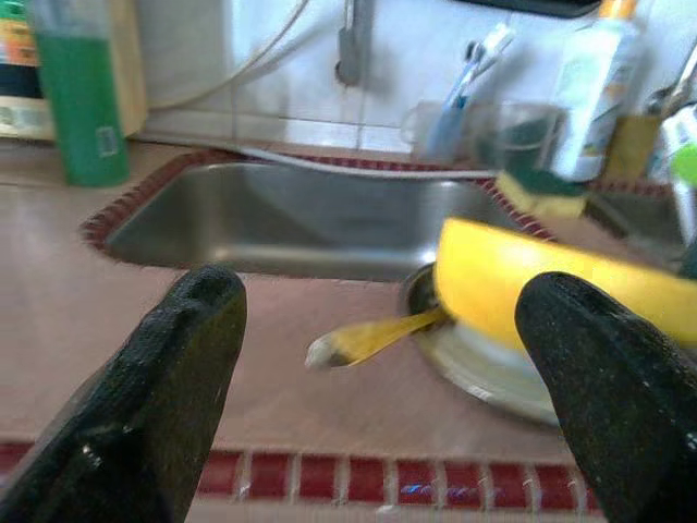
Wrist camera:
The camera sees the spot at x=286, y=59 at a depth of 62 cm.
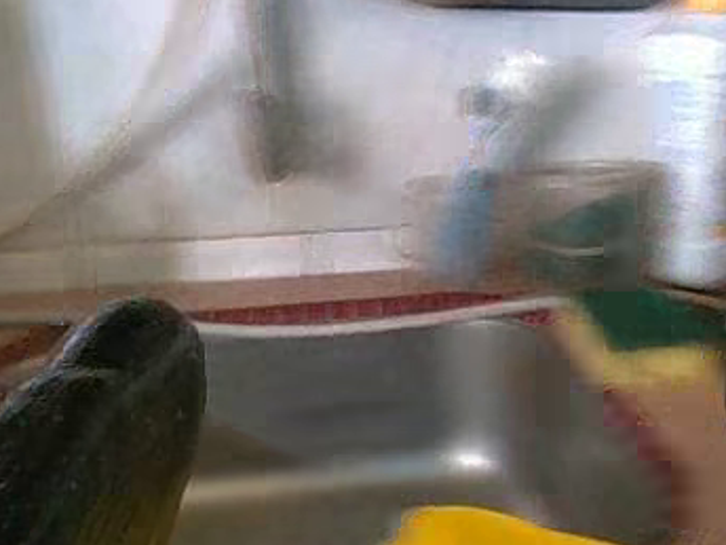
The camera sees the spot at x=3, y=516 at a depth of 6 cm.
